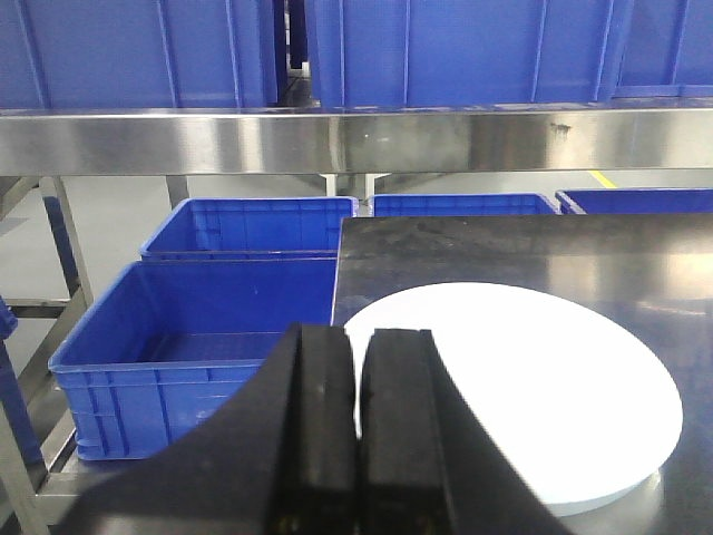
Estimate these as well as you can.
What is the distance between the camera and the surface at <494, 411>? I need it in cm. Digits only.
31
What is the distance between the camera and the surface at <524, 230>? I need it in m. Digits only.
0.52
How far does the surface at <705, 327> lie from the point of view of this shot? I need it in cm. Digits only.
38
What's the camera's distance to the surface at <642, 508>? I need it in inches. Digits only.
10
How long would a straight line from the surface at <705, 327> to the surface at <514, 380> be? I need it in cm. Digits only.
15
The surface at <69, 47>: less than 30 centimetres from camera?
No
